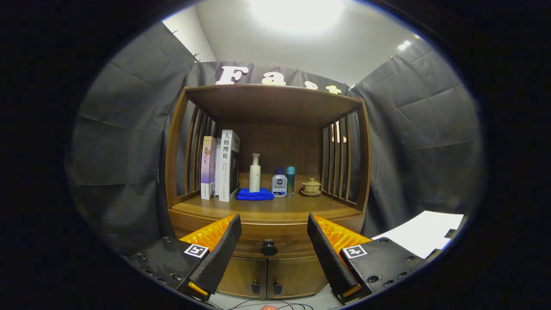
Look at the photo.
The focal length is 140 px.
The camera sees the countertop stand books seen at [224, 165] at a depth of 43 cm.
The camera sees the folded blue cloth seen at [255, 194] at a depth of 48 cm.
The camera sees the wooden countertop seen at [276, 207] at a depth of 40 cm.
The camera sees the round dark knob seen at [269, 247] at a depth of 25 cm.
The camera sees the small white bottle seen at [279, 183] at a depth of 54 cm.
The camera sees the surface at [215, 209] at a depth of 34 cm.
